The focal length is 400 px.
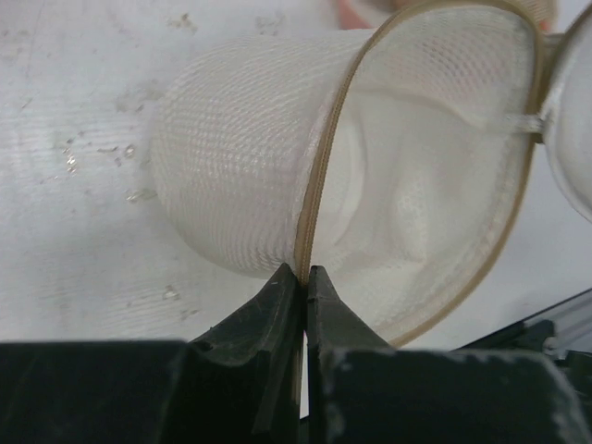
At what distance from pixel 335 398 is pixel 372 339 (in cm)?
5.1

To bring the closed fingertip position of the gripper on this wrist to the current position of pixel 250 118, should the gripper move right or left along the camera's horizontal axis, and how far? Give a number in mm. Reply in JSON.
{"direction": "left", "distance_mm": 23}

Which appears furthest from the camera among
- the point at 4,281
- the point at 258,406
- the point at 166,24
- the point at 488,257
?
the point at 166,24

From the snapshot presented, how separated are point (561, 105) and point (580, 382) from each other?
0.344 metres

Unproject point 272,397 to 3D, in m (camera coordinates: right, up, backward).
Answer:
(-0.004, -0.031, -0.069)

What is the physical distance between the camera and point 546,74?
0.568 ft

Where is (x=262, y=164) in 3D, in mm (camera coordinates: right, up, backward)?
(-13, 22, -157)

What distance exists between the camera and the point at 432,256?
227mm

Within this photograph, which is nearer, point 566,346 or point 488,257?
point 488,257

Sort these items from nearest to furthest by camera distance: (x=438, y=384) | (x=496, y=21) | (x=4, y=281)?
1. (x=438, y=384)
2. (x=496, y=21)
3. (x=4, y=281)

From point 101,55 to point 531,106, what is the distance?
276 mm

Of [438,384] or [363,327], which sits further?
[363,327]

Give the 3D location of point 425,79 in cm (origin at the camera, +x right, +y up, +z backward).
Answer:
(6.2, 6.8, -18.6)

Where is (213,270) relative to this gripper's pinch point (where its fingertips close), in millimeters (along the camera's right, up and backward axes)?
(-70, -21, -181)

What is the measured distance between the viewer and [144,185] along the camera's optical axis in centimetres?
30.5

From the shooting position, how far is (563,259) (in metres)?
0.543

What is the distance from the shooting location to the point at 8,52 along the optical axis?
0.266m

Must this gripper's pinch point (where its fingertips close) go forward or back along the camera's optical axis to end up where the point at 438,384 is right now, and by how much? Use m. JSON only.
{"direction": "back", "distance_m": 0.119}

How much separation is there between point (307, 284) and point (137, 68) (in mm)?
249

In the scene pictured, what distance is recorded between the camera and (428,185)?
0.224 metres

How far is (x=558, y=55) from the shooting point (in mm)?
167

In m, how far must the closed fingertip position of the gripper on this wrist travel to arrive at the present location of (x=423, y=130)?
0.111

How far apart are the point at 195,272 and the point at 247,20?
20.9 cm

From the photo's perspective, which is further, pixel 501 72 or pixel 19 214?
pixel 19 214

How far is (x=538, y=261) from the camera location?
51.8cm

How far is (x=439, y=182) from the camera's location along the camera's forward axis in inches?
8.74

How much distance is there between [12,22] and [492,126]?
300mm
